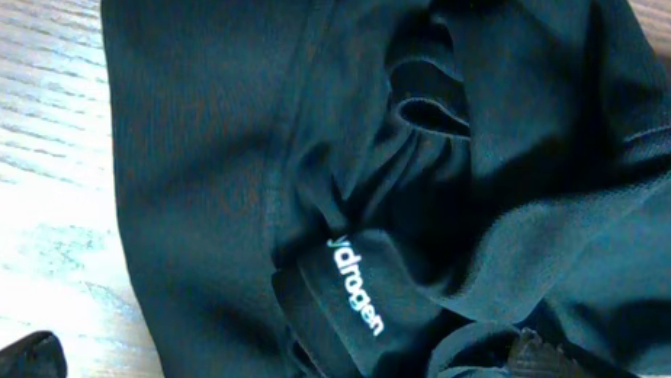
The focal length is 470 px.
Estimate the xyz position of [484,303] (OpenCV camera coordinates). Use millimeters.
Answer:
(50, 39, 167)

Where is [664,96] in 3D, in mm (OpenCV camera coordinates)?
(91, -26, 139)

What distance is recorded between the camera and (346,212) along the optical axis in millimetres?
170

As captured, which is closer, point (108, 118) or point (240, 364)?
point (108, 118)

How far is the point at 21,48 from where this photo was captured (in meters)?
0.149

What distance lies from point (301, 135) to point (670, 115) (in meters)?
0.106

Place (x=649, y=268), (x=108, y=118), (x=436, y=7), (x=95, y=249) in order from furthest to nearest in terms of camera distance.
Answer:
(x=649, y=268), (x=95, y=249), (x=108, y=118), (x=436, y=7)

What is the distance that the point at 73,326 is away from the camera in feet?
0.675

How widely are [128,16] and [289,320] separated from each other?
118mm

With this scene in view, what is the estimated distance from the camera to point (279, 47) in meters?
0.145

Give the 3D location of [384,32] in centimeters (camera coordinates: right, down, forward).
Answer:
(1.4, -4.8, 14.6)

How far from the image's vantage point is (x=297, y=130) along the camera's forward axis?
0.159 meters

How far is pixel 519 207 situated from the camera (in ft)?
0.483

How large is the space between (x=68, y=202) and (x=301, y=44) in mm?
112

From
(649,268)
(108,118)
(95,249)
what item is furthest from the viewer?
(649,268)

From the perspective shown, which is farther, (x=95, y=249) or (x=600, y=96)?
(x=95, y=249)

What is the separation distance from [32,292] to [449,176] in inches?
7.13

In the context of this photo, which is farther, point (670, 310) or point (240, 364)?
point (670, 310)

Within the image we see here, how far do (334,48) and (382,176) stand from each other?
0.047 metres

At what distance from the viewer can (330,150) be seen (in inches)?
6.44

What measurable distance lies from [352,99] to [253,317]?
3.94 inches

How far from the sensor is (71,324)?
0.206m

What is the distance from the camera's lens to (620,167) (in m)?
0.142
